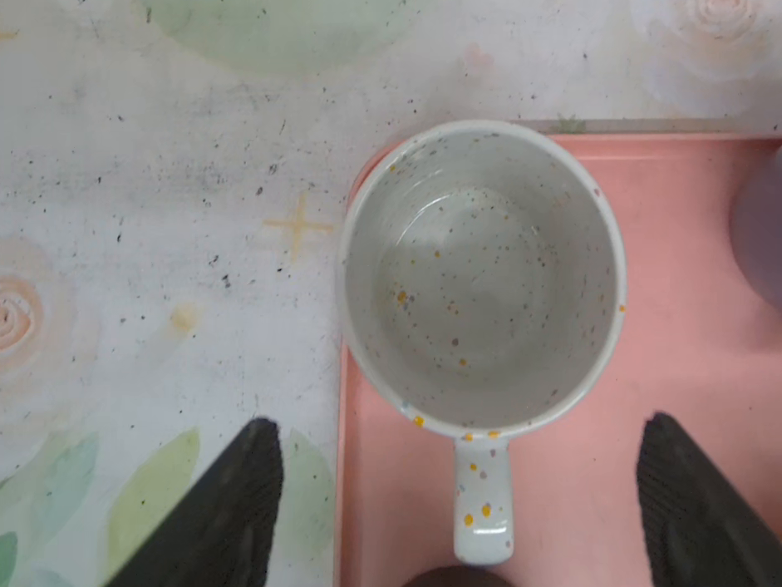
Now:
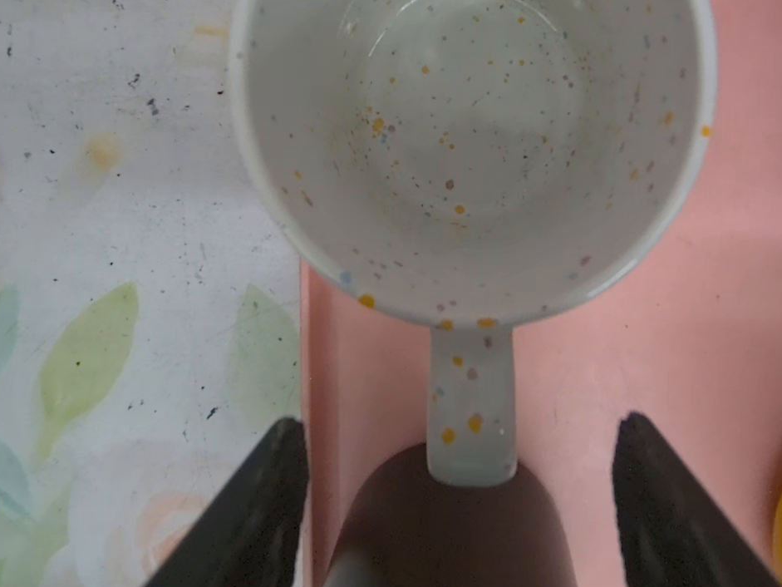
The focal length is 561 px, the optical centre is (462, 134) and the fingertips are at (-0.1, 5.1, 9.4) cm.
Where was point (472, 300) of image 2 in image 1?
[483, 420]
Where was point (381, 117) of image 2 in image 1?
[404, 290]
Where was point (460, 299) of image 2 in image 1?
[476, 419]
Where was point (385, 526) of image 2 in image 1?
out of view
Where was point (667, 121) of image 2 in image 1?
[601, 300]
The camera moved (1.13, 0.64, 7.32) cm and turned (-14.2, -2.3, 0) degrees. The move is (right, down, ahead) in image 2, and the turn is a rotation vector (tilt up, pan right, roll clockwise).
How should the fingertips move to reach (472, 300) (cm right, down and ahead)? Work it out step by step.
Same point in image 1: (483, 420)
Lens distortion: small, but non-square pixels can throw off triangulation
Depth ≈ 10.5 cm
Right of the camera ≈ 0.2 cm
Down from the camera ≈ 2.9 cm
Offset = (right, down, depth) − fingertips = (0.2, 2.9, 10.5) − (-0.1, 5.1, 9.4) = (0.3, -2.2, 1.1) cm
Between the fingers? no
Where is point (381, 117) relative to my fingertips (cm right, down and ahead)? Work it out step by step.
Same point in image 1: (404, 290)
Lens distortion: small
Without the rotation = (404, 290) rotated by (14.2, 2.3, 0) degrees = (428, 147)
Parallax in x = 428 − 381 = 47 px
Pixels from centre = 428 − 462 = -34 px
Depth = (focal length × move right − pixels from centre × move ahead) / parallax = (561 × 1.13 − (-34) × 7.32) / 47 = (633.93 − (-248.88)) / 47 = 882.81 / 47 = 18.8 cm
Right of the camera = (x − centre x) × depth / focal length = (381 − 462) × 18.8 / 561 = -2.7 cm
Down from the camera = (y − centre y) × depth / focal length = (117 − 134) × 18.8 / 561 = -0.6 cm
Offset = (right, down, depth) − fingertips = (-2.7, -0.6, 18.8) − (-0.1, 5.1, 9.4) = (-2.6, -5.7, 9.4) cm
Between the fingers? no
